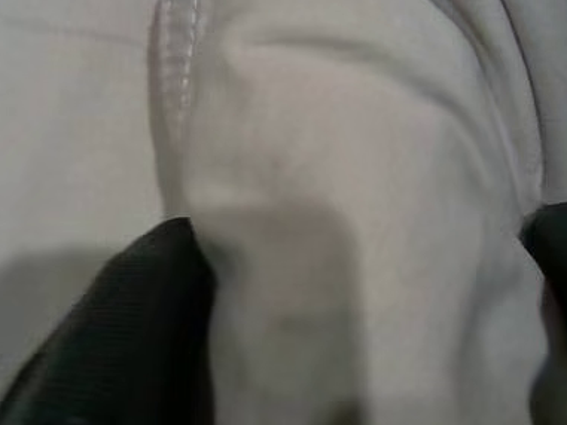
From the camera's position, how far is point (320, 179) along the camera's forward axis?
7.5cm

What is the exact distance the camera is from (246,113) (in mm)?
84

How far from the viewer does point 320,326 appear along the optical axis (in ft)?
0.233

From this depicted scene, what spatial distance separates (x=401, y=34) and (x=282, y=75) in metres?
0.018

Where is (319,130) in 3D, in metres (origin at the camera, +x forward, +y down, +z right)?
(0.078, -0.011, 0.005)

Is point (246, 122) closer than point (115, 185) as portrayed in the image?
Yes

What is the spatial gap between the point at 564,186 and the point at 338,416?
0.053 m

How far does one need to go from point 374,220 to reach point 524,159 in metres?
0.035

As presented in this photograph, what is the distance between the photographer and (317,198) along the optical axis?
0.244 ft

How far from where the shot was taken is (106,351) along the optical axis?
0.068 metres

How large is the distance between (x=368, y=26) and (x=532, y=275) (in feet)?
0.137

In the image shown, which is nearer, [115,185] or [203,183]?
[203,183]

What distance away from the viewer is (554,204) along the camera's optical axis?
0.084 meters

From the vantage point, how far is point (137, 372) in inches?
2.65

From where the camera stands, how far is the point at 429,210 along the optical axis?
73 mm

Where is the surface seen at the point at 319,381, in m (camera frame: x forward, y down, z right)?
(0.070, 0.019, 0.004)

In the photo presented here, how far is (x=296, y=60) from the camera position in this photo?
8.5 centimetres

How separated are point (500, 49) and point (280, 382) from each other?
0.058 metres

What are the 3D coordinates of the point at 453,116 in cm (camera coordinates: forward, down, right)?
(8.0, -1.3, 2.3)

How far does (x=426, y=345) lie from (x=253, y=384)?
22mm
